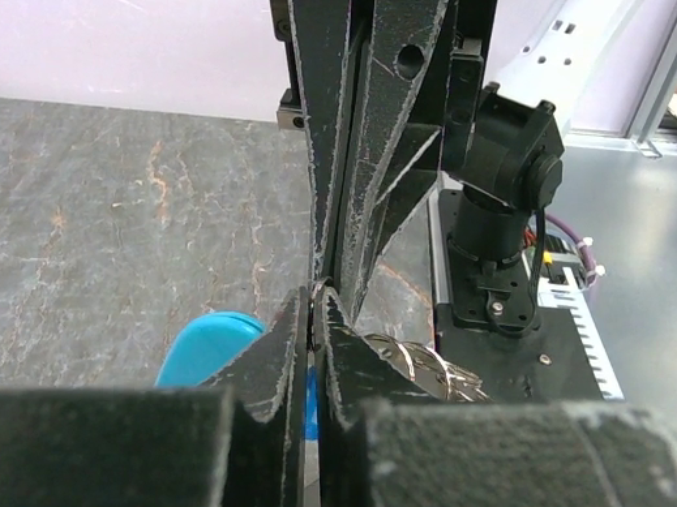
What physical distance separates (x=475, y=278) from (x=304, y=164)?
261 millimetres

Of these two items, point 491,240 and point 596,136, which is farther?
point 596,136

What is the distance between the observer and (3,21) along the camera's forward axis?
688 mm

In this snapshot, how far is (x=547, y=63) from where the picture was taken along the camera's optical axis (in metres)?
0.386

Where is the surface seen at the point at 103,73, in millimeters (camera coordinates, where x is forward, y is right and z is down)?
(720, -342, -262)

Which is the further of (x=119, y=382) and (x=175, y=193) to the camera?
(x=175, y=193)

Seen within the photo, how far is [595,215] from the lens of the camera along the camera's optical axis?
55.6 cm

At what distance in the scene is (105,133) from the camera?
0.641 meters

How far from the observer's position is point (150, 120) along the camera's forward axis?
67.6cm

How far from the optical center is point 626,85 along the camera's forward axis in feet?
2.230

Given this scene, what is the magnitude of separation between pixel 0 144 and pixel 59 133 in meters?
0.068

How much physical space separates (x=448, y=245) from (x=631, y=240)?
0.202 m

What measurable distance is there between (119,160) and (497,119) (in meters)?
0.429

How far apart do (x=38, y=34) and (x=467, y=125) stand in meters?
0.745

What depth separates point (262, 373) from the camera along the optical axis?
88 mm

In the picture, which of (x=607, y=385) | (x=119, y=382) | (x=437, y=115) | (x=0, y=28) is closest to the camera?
(x=437, y=115)

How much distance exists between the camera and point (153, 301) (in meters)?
0.417

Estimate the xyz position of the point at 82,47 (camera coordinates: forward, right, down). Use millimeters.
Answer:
(699, -363, -293)

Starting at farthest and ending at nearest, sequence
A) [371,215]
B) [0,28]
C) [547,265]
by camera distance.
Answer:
[0,28] → [547,265] → [371,215]

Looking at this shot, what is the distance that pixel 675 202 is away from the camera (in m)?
0.587

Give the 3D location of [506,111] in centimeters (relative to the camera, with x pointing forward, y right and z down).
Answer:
(38.9, 12.8, -10.8)

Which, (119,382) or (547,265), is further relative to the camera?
(547,265)

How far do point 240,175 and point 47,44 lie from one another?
1.279ft
